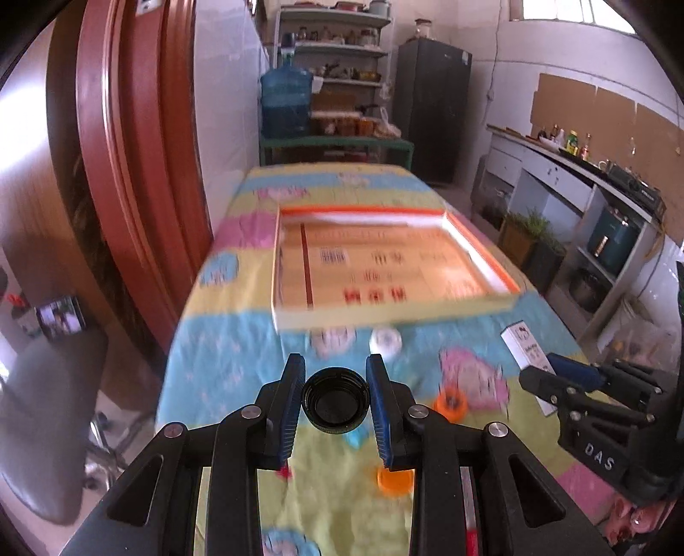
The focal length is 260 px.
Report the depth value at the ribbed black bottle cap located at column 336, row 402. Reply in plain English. The ribbed black bottle cap located at column 336, row 402 is at a depth of 0.104 metres.
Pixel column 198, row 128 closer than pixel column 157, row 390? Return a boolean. True
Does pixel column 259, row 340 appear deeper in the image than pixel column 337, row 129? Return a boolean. False
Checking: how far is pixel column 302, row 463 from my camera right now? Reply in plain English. The camera depth at pixel column 302, row 463 is 0.163 metres.
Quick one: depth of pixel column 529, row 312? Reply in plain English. Seen from the camera, pixel column 529, row 312 lies at a depth of 0.299 metres.
